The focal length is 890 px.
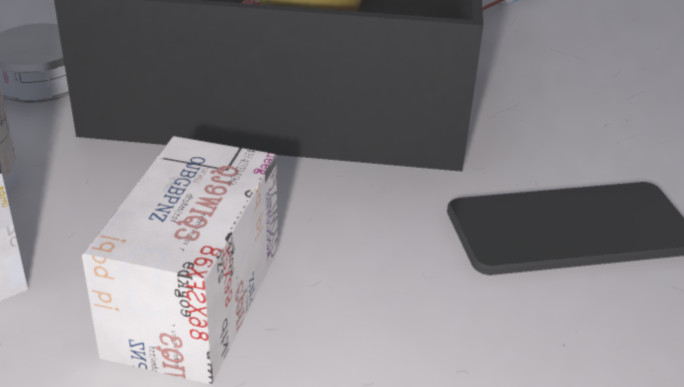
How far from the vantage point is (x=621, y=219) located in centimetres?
61.8

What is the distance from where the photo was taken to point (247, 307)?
53.9cm

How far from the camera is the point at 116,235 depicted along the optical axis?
0.473 m

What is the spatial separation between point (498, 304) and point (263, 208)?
0.517 ft

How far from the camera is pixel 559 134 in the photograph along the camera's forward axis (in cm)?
72.0

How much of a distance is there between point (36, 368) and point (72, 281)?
0.073 meters

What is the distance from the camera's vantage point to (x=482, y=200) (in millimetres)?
629

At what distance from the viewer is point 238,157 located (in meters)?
0.537

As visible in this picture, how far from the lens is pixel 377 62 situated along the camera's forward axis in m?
0.626

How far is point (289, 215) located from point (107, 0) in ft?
0.648

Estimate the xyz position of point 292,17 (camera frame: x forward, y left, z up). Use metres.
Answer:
(0.612, 0.034, 0.121)

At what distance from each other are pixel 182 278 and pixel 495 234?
0.237 m

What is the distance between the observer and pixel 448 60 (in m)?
0.619

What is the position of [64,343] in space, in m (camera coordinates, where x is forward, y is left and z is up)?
(0.515, 0.161, -0.087)

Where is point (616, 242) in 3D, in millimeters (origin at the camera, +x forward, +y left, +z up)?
(598, -182, -32)

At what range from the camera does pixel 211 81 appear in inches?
25.52
